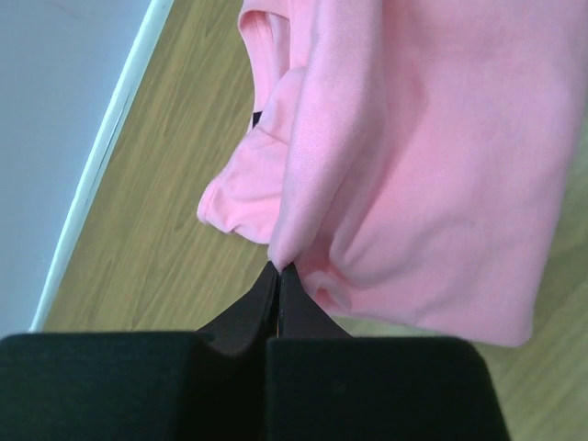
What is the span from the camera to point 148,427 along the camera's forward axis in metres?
0.03

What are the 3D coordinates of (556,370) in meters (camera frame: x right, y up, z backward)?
(0.127, -0.071, -0.174)

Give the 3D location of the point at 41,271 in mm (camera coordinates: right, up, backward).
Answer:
(-334, -60, -466)

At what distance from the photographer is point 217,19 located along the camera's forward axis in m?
0.31

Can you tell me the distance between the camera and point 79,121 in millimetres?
396

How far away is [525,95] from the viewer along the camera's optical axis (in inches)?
5.75

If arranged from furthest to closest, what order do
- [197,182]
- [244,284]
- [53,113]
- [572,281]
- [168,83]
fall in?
[53,113] > [168,83] > [197,182] > [244,284] > [572,281]

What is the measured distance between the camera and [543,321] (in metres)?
0.18

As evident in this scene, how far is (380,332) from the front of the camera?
0.22 meters

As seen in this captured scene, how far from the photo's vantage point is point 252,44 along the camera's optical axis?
267mm

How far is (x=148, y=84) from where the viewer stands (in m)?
0.36

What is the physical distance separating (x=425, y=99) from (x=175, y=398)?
156 millimetres

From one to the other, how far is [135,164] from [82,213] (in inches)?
4.65

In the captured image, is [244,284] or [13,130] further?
[13,130]

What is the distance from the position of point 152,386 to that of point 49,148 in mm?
455

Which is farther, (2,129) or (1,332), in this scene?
(1,332)

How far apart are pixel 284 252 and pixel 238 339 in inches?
2.57

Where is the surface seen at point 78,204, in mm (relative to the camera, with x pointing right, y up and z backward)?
(-264, 26, -431)

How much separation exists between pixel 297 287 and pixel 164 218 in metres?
0.26

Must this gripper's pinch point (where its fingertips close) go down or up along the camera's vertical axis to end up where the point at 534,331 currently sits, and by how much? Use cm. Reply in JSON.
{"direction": "down", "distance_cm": 3.7}

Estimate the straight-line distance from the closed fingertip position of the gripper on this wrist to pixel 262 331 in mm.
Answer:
70

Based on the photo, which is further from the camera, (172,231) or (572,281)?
(172,231)

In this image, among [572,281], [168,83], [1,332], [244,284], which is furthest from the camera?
[1,332]

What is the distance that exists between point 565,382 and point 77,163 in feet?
1.59

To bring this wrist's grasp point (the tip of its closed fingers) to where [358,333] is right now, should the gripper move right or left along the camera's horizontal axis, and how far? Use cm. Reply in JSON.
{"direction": "right", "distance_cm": 4.5}

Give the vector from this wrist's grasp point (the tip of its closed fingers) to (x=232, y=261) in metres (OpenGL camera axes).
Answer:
(-0.046, -0.013, -0.140)

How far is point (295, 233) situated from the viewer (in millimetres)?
133
